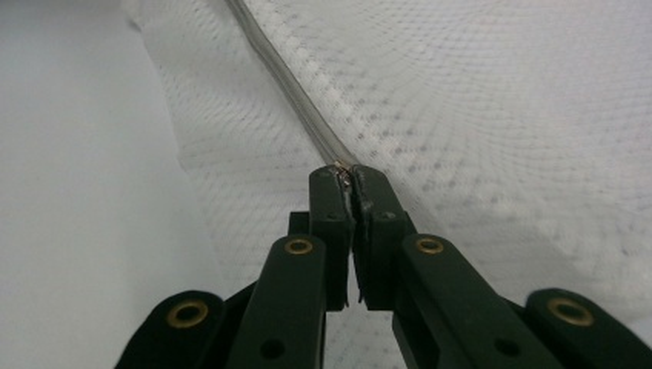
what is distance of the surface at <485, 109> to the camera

0.174 meters

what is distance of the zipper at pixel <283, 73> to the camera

0.139 meters

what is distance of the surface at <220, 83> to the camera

0.180 meters

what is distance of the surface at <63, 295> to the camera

0.154 meters

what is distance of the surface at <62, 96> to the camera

0.211 meters

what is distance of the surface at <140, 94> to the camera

0.205 meters

